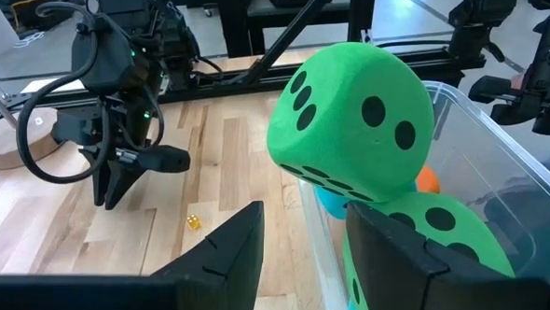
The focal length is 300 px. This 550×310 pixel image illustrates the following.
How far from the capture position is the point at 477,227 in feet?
0.582

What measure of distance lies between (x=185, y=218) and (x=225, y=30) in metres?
0.681

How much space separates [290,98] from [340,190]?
68 mm

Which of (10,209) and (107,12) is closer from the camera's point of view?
(107,12)

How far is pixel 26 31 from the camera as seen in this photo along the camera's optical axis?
3.525 metres

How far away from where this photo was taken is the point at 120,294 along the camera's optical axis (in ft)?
0.116

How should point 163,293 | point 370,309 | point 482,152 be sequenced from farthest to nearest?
point 482,152, point 370,309, point 163,293

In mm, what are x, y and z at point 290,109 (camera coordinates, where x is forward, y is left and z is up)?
(193, -10, 29)

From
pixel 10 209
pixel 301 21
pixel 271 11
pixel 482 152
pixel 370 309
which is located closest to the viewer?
pixel 370 309

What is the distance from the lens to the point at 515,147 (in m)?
0.247

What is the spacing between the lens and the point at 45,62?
10.160 feet

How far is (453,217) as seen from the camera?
0.182 meters

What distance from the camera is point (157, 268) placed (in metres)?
0.354

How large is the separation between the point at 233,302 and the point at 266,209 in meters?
0.345

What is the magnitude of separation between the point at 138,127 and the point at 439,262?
39.5cm

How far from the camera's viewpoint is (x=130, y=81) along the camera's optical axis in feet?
1.112

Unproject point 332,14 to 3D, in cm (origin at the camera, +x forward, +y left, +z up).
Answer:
(84.8, -16.1, 39.5)

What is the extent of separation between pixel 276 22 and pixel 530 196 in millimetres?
781

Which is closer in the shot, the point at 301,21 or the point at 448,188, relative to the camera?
the point at 448,188

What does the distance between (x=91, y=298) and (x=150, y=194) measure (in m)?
0.438

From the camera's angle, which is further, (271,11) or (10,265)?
(271,11)

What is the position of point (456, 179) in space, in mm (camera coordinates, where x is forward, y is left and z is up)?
(319, -195, -26)

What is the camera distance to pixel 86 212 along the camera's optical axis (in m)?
0.427
